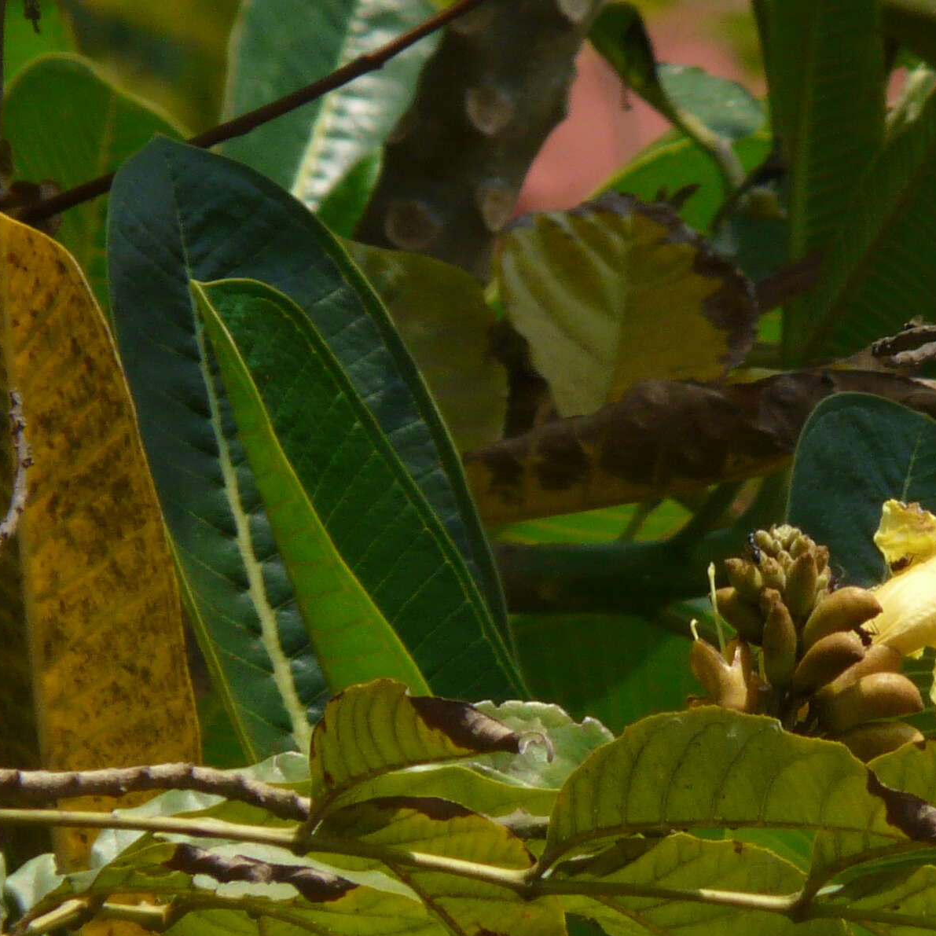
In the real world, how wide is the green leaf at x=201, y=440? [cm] approx. 7.1 centimeters
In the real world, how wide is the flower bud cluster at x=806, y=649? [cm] approx. 4.1 centimeters
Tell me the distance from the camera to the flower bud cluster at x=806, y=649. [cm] approx. 59.1 centimeters
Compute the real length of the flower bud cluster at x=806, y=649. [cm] approx. 5.9 centimeters
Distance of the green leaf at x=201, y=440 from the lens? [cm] approx. 63.2 centimeters
